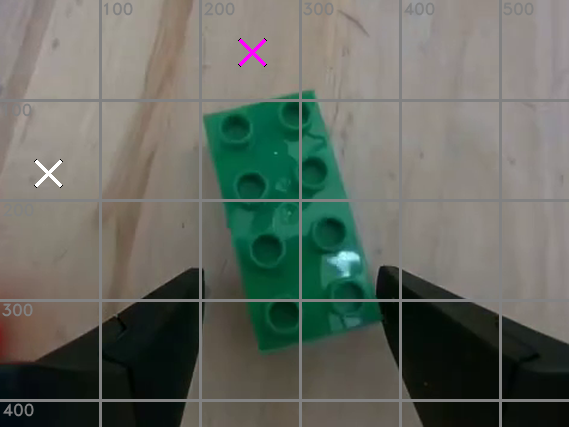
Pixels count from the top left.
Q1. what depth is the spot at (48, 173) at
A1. Looking through the camera, the spot at (48, 173) is about 115mm away.

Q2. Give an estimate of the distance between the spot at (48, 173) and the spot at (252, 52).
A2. The Euclidean distance from the spot at (48, 173) to the spot at (252, 52) measures 77mm.

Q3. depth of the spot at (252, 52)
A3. In camera coordinates, the spot at (252, 52) has a depth of 128mm.

